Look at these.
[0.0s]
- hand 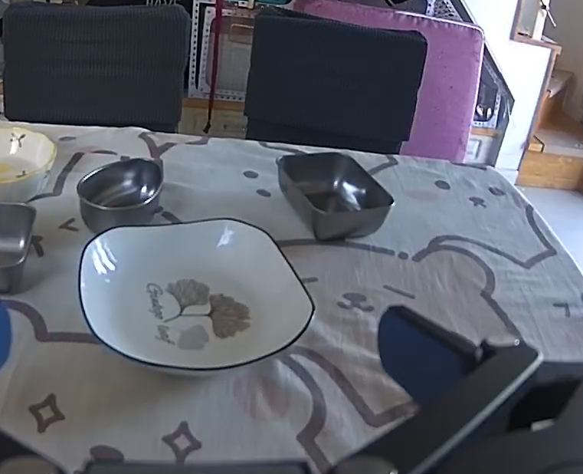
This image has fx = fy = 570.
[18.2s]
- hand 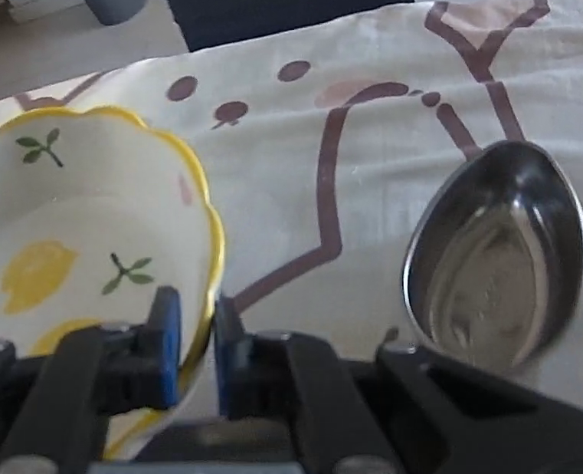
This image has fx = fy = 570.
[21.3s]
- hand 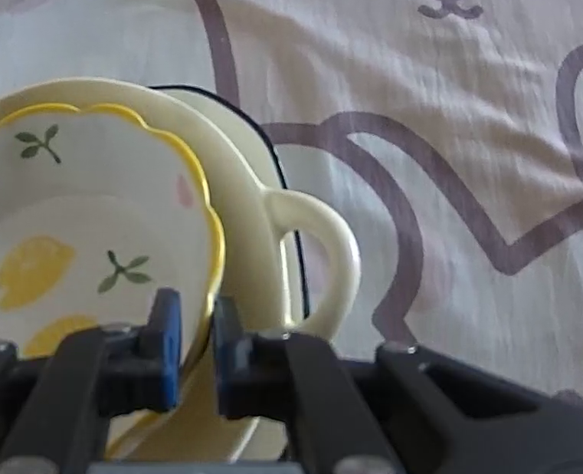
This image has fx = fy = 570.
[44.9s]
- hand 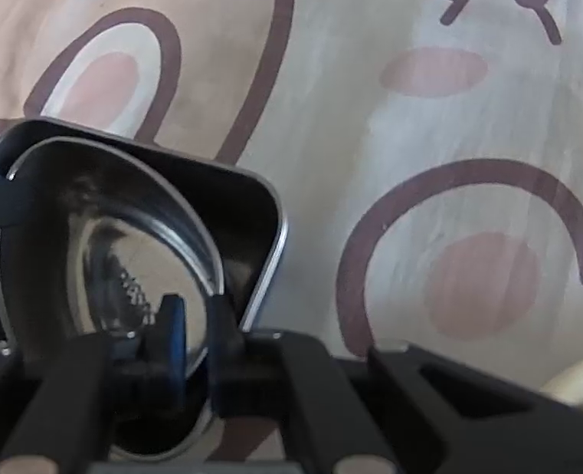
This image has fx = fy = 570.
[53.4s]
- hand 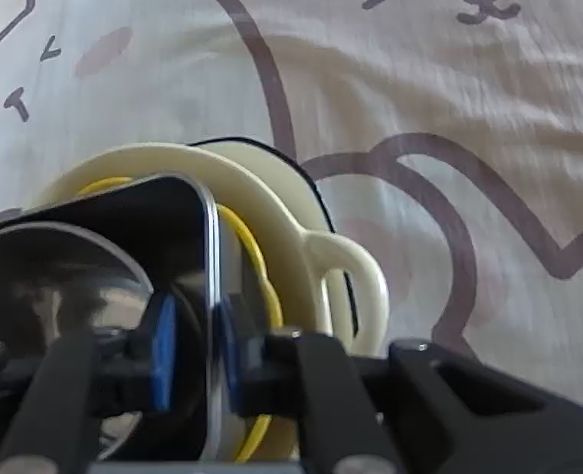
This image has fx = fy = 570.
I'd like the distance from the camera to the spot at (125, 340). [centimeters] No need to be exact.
10
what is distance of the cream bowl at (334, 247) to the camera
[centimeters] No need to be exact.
20
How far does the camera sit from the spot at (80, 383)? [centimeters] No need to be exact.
7
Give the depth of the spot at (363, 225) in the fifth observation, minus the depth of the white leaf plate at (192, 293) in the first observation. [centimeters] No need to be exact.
-23
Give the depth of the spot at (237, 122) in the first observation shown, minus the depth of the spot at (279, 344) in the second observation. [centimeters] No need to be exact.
221
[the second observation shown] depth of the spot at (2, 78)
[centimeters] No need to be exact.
189
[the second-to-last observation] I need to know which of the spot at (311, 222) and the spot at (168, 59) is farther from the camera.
spot at (168, 59)
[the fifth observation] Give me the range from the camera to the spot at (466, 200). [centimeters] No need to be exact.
26
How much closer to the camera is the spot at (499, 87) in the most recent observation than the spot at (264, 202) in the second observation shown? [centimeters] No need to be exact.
7
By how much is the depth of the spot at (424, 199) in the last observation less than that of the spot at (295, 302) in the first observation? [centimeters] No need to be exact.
24
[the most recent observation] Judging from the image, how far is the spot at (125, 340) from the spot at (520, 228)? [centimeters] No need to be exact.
20
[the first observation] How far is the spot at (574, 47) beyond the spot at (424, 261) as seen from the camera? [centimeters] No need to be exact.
205
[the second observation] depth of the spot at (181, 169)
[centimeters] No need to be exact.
17
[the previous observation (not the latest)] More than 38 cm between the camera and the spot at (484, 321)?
No
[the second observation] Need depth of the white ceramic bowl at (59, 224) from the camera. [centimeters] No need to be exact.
18
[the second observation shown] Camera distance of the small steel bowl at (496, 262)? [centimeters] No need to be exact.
27
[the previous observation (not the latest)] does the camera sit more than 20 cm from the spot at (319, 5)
Yes
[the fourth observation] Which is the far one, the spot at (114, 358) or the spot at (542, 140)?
spot at (542, 140)
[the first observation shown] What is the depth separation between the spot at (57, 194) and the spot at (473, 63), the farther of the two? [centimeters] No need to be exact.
138
